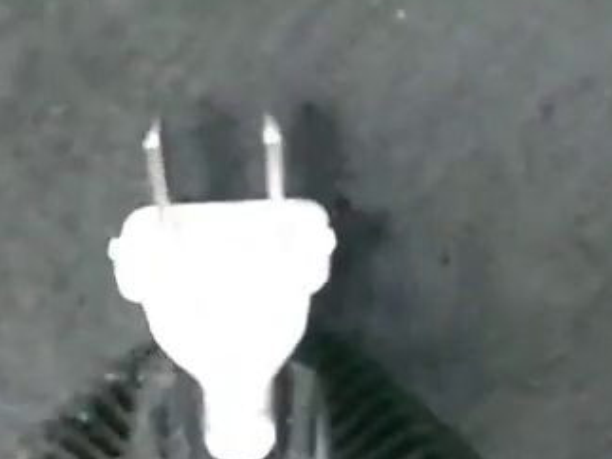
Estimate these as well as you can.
Can you tell how far point (160, 456) is from the camera? Report lengths in centimeters.
10.6 cm

How far back from the lens is point (398, 416)? Report lengths in centimeters.
10.6 cm

What's the range from the camera to the white two-prong plug at pixel (224, 270)? Report lengths in centimeters.
9.8 cm

How much is the distance from the white two-prong plug at pixel (224, 270) to point (160, 456)? Report lengths in centimeters.
2.6 cm

Estimate how far from the lens point (319, 367) is. Report lengths in centimeters.
11.3 cm

How far is point (603, 10) from me, looking through this camera? Report lengths in centimeters.
9.3 cm

How far from the camera would you say point (448, 239) is? Report lengths in centimeters.
11.0 cm

Work out how far point (162, 73) is from the camera's viewpoint. Report lengths in centimeters.
10.0 cm

